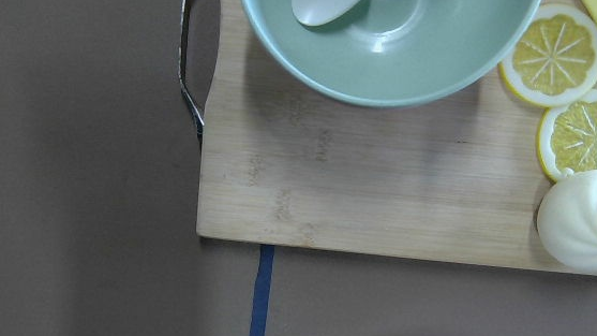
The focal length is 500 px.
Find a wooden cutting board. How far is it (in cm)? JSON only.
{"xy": [439, 180], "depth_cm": 30.0}
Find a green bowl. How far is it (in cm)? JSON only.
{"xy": [442, 18], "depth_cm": 25.6}
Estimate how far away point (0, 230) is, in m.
0.313
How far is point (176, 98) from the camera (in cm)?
30.3
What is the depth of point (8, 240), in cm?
31.4
